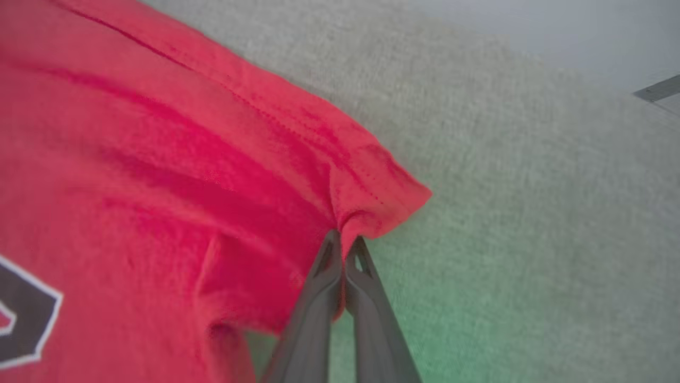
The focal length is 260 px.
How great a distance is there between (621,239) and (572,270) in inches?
1.39

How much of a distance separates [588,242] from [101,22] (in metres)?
0.30

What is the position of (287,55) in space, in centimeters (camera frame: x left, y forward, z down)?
(2.9, 14.8, -7.6)

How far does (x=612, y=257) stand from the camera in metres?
0.14

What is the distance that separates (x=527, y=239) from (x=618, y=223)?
0.184 feet

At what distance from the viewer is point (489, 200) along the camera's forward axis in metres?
0.14

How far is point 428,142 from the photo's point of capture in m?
0.14

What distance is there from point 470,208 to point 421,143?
43mm

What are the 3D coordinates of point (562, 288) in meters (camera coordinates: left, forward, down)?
(-0.119, 0.135, 0.052)

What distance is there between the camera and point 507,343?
131 mm

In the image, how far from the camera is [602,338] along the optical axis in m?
0.13

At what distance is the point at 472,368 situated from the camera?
0.13m

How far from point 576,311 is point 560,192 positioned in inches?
2.51

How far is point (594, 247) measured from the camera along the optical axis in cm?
13.7

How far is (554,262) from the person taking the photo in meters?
0.14

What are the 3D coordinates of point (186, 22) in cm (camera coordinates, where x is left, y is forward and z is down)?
(8.6, 14.7, -9.6)

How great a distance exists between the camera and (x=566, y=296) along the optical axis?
0.14 metres

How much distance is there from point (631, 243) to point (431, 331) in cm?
12.4
